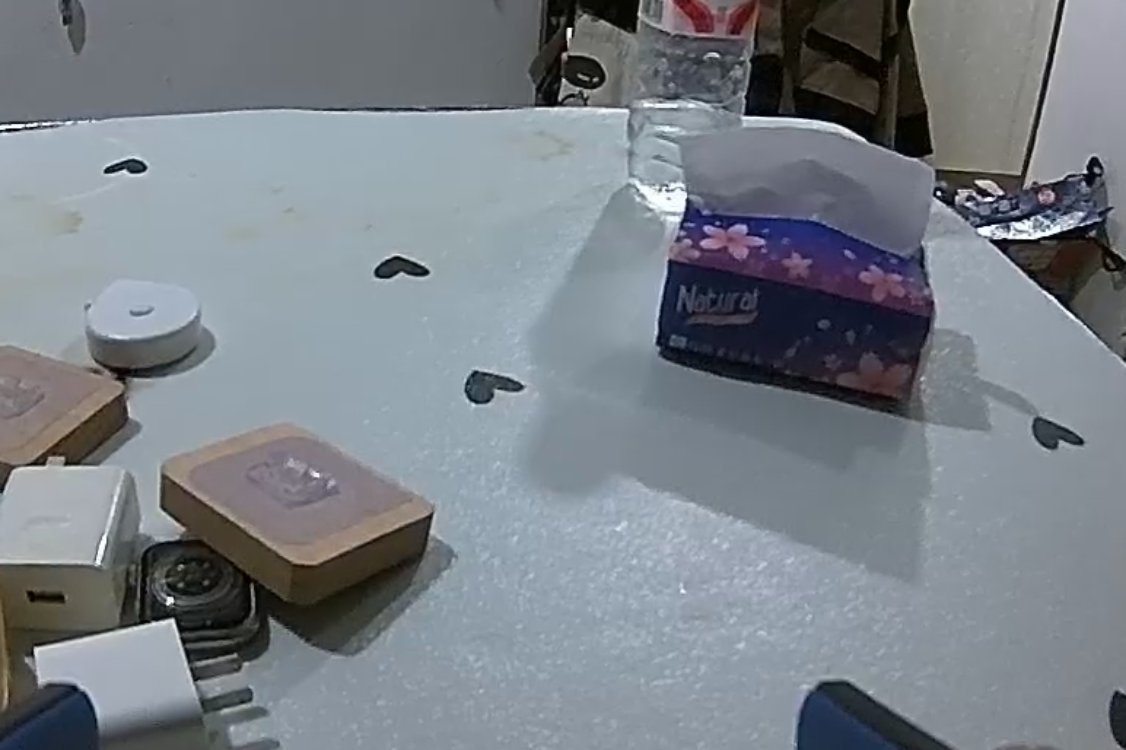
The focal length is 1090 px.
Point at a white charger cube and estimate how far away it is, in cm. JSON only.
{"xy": [56, 553], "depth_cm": 30.4}
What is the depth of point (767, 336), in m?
0.440
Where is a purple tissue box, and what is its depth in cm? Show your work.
Pixel: (817, 302)
Opposite edges: (783, 375), (813, 222)
Apparent size = sqrt((813 - 783)^2 + (375 - 222)^2) = 156 px
True size ≈ 6.6 cm
Depth = focal length * true size / apparent size = 1090 * 6.6 / 156 = 46.1 cm
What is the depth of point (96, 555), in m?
0.305
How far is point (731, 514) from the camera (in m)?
0.376
